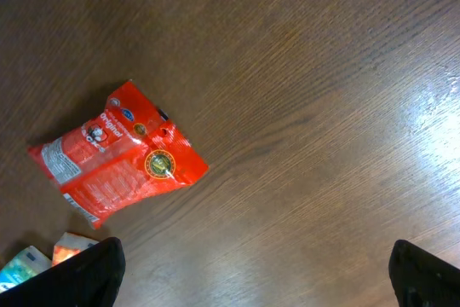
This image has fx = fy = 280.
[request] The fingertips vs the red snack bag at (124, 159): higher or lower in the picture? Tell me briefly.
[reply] The fingertips are lower in the picture.
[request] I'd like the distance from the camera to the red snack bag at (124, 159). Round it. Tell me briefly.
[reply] About 26 centimeters.
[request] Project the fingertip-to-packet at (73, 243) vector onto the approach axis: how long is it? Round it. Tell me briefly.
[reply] Roughly 19 centimeters ahead of the tips.
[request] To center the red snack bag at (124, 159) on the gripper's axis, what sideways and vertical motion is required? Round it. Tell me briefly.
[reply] The gripper should go 12 centimeters left and 4 centimeters down.
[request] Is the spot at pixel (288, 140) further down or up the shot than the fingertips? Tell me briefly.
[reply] In the shot, the spot at pixel (288, 140) appears further up.
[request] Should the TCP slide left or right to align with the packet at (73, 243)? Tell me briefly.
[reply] Left, judging by the image.
